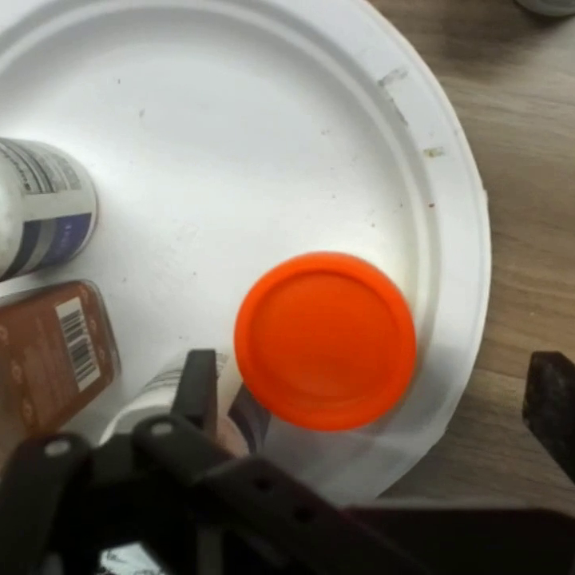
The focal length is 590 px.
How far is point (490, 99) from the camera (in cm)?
19.8
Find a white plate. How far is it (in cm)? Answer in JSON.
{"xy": [251, 114], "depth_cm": 20.6}
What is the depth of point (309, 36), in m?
0.184
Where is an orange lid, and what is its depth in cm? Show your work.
Location: (326, 336)
Edges: (235, 341), (415, 341)
Size in the image = 415 − 235 = 180 px
True size ≈ 5.0 cm
Distance = focal length × true size / size in the image = 590 × 5.0 / 180 = 16.4 cm
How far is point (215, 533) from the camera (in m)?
0.093
